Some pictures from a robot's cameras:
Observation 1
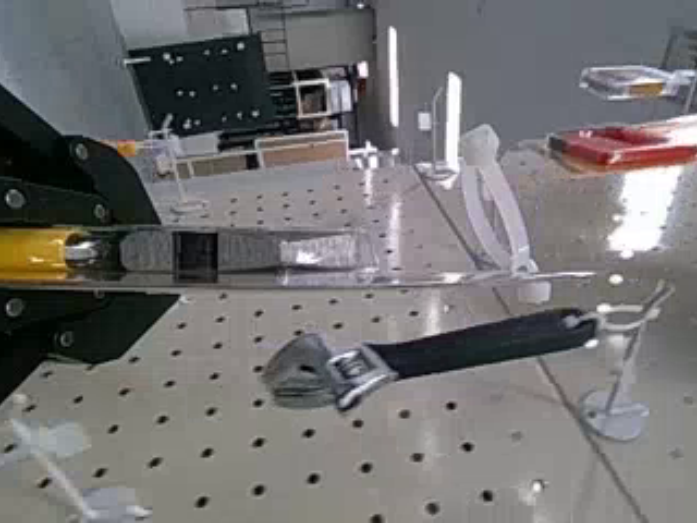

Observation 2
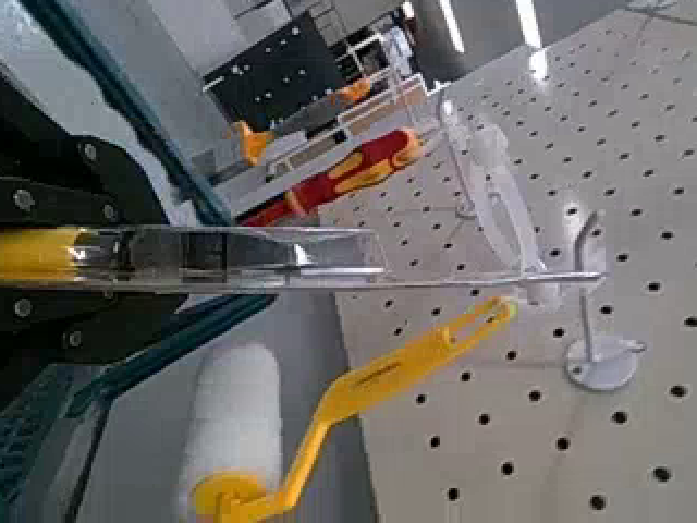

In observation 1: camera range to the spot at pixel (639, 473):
237 millimeters
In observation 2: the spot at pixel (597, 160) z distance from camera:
344 millimeters
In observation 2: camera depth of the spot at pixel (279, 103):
4256 millimeters
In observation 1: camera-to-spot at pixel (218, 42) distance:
4037 millimeters
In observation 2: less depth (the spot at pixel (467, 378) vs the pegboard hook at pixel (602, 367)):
The pegboard hook at pixel (602, 367)
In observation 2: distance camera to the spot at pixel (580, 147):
364 millimeters
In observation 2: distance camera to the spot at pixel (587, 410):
220 millimeters
